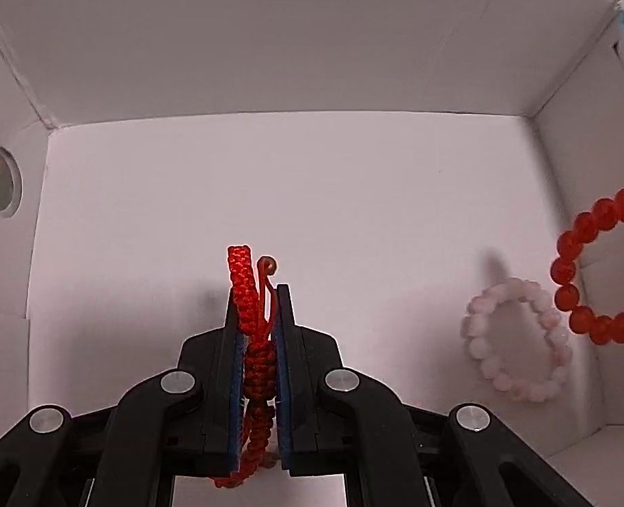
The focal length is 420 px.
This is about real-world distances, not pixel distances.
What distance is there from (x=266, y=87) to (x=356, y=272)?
4.19 inches

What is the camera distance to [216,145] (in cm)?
21.8

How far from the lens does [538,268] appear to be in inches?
9.03

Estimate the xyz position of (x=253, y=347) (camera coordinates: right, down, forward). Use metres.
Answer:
(-0.014, 0.024, 0.105)

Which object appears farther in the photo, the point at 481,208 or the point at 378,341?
the point at 481,208

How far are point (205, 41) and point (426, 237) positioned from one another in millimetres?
150

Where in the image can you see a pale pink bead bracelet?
[520, 345]

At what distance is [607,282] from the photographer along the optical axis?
211mm

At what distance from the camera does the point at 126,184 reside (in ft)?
0.665

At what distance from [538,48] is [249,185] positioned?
0.185m

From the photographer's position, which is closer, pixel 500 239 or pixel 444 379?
pixel 444 379

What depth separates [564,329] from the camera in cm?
21.9

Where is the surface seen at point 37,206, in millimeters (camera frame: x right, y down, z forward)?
(-145, -22, 188)

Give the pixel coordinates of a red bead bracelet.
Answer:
(612, 267)

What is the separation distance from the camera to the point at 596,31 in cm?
18.0

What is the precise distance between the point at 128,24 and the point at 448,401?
0.234 metres

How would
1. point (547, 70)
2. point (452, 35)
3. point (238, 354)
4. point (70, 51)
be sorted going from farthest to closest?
point (547, 70) → point (452, 35) → point (70, 51) → point (238, 354)

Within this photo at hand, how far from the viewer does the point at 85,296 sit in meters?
0.184

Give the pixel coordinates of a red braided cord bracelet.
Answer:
[250,308]

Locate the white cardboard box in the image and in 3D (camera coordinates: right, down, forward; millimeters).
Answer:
[260,61], at (-24, -93, 189)

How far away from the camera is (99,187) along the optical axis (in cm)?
20.0
